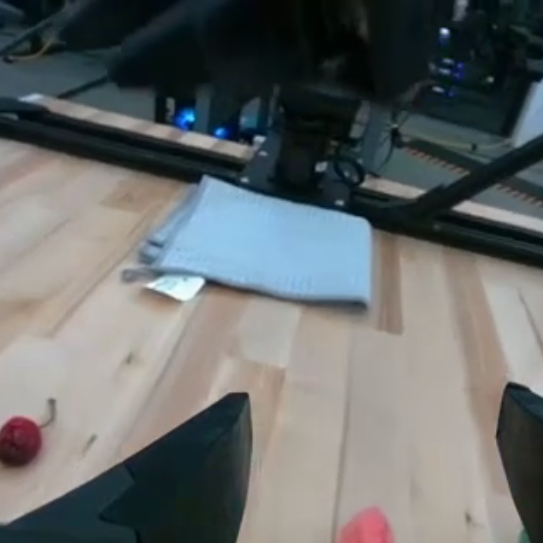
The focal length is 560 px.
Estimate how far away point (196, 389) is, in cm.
35.9
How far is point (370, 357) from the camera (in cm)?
43.5
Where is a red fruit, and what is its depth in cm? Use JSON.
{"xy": [16, 443], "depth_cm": 27.9}
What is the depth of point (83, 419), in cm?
31.9
